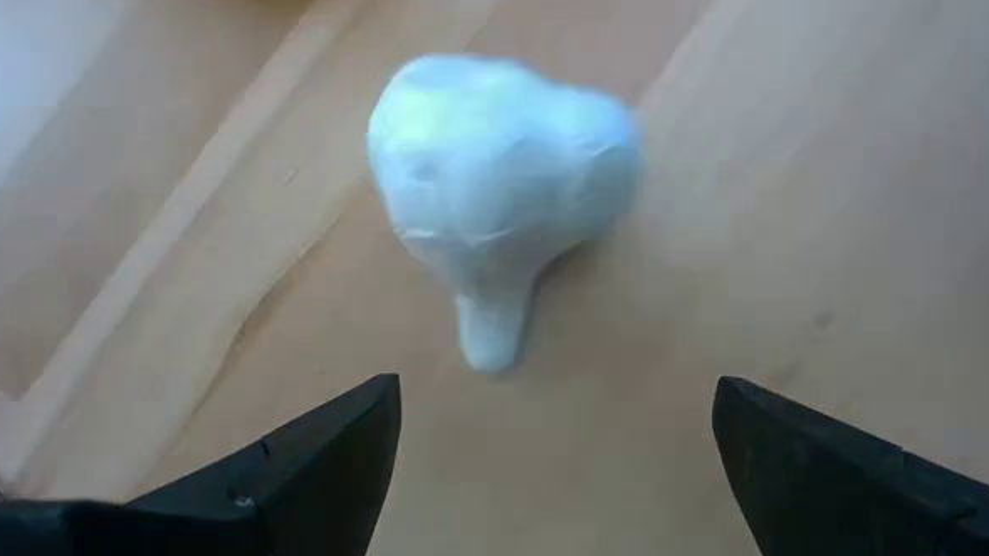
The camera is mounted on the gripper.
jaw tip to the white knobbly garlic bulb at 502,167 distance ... 46 millimeters
